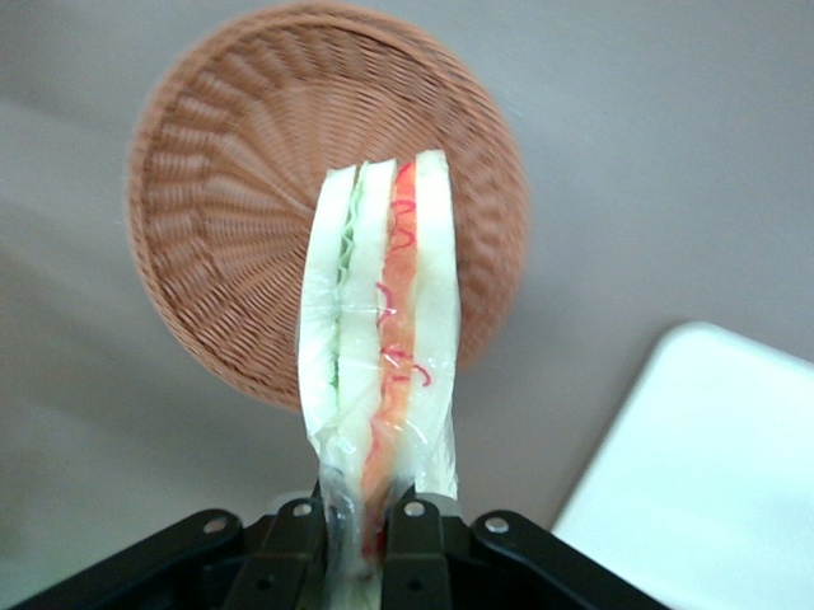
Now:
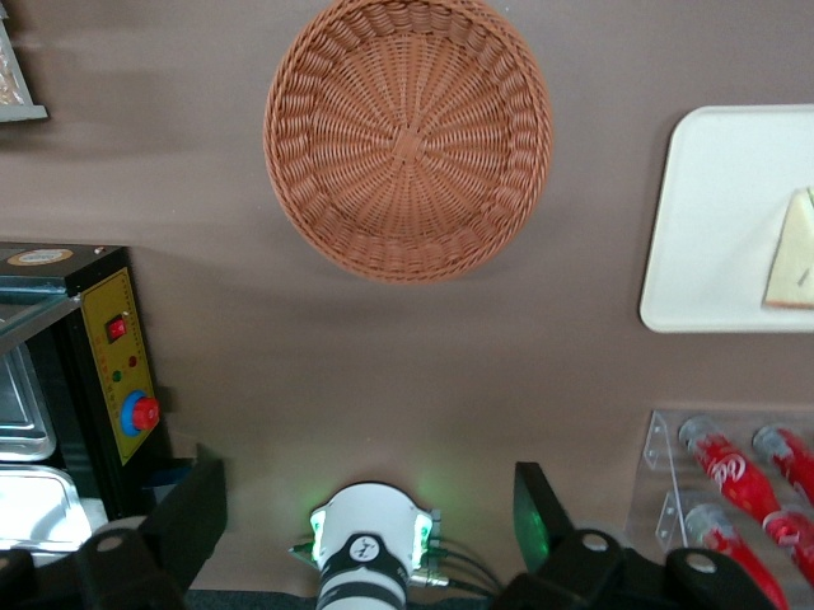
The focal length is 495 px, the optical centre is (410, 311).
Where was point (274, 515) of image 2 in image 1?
out of view
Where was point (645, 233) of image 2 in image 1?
[591, 445]
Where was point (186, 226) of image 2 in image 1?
[7, 206]
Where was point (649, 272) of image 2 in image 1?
[579, 493]
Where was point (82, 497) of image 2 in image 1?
out of view
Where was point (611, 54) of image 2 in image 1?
[624, 217]
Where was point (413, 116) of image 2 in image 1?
hidden
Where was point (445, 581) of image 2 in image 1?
out of view
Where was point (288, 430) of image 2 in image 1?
[55, 512]
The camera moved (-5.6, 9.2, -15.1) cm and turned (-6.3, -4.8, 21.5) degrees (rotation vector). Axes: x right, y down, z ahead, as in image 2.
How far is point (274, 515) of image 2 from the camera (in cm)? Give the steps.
In image 1: out of view, so can't triangulate
Depth by eye ≈ 78.4 cm
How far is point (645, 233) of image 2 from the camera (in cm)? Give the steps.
In image 1: (591, 445)
Lens distortion: small
Without the rotation = (591, 445) rotated by (6.3, 4.8, -21.5) degrees = (663, 309)
Disparity in y = 309 - 233 = 76 px
Pixels from centre = 309 - 311 = -2 px
Depth = (focal length * move down - pixels from centre * move ahead) / disparity = (495 * 9.2 - (-2) * (-15.1)) / 76 = (4554 - 30.2) / 76 = 4523.8 / 76 = 59.5 cm
